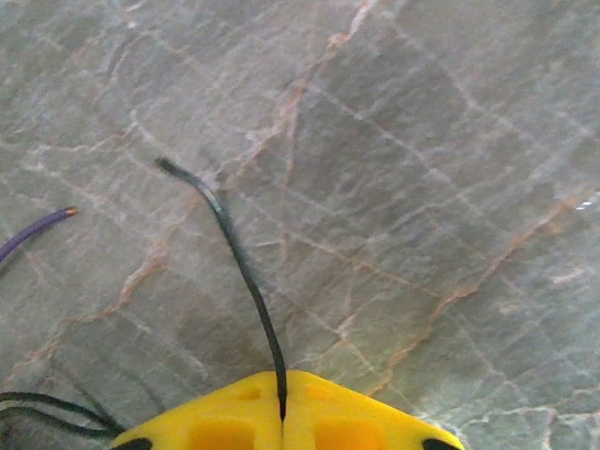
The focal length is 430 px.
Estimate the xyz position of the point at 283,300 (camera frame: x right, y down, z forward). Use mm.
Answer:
(-3, 16, 88)

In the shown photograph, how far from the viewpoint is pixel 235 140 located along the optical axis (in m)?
0.081

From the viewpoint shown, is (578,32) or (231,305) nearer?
(578,32)

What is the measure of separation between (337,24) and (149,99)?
0.037 m

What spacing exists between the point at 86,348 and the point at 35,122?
0.168 ft

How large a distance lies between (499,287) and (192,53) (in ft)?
0.235

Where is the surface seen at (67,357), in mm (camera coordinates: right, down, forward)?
(-55, 31, 99)

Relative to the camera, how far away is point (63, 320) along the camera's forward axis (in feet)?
0.316

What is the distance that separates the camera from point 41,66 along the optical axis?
0.082m

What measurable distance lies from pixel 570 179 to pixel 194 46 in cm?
7.0

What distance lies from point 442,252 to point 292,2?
5.2 cm

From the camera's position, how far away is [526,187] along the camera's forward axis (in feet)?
0.251

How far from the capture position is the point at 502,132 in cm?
7.5

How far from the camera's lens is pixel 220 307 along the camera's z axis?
0.296 ft

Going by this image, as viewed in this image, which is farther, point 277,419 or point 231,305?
point 231,305

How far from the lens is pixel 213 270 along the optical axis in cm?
8.8

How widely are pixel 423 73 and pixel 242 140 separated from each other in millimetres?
34

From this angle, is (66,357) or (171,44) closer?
(171,44)

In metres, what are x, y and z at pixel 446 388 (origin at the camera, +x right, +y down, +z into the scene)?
(0.030, 0.034, 0.088)

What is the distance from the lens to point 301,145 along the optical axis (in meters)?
0.080

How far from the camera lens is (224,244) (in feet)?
0.284
